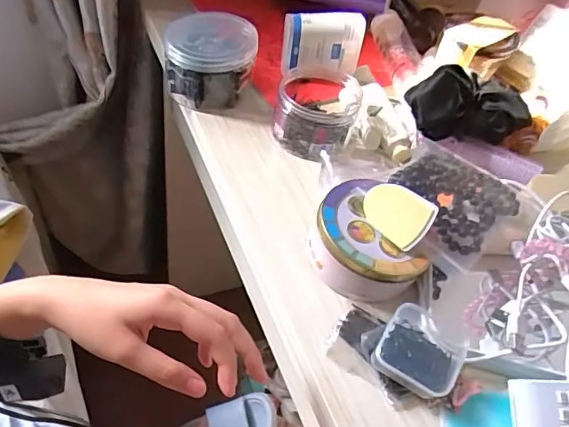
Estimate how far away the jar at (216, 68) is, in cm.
51.4
